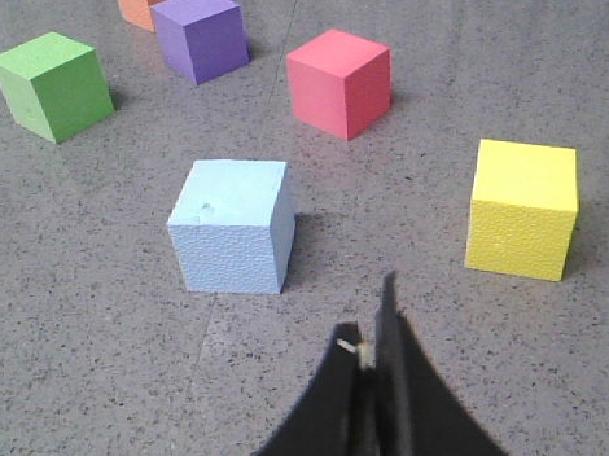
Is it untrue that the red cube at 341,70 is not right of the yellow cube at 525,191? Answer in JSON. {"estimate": "no"}
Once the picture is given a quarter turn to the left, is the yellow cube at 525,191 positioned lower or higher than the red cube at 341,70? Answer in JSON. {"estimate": "higher"}
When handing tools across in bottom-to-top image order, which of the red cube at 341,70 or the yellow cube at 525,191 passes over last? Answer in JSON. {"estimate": "the red cube"}
